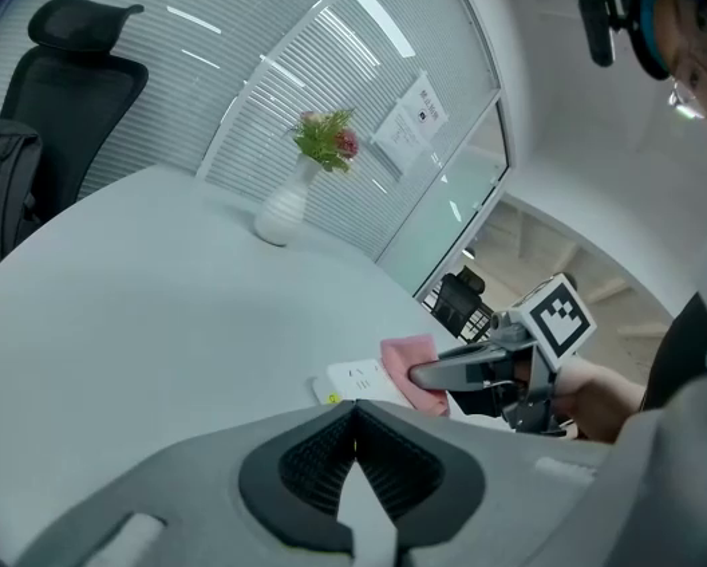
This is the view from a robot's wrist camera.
- pixel x=209, y=311 distance from viewpoint: 17.7 centimetres.
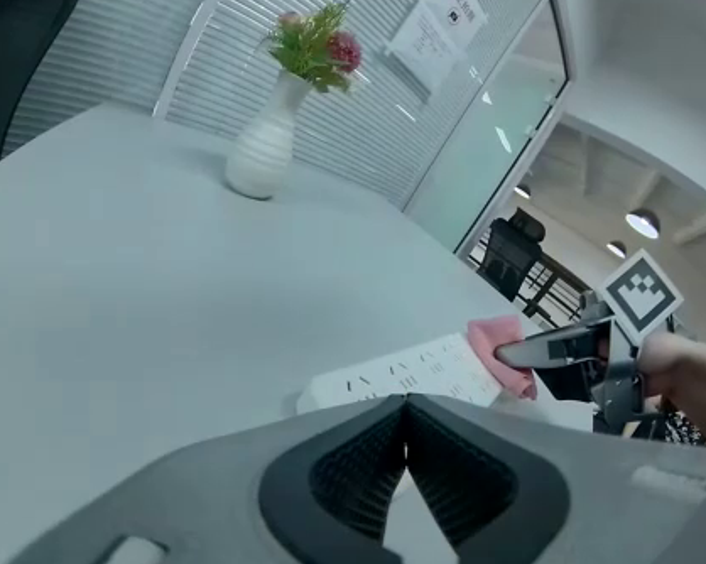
- pixel x=627, y=144 distance from viewpoint: 112.9 centimetres.
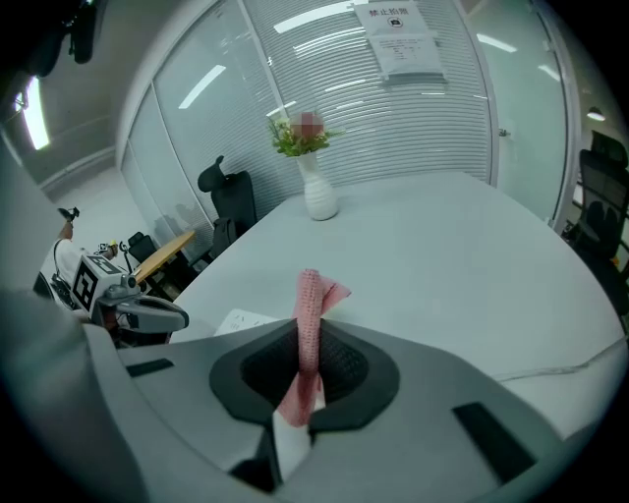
- pixel x=203, y=219 distance from viewpoint: 136.5 centimetres.
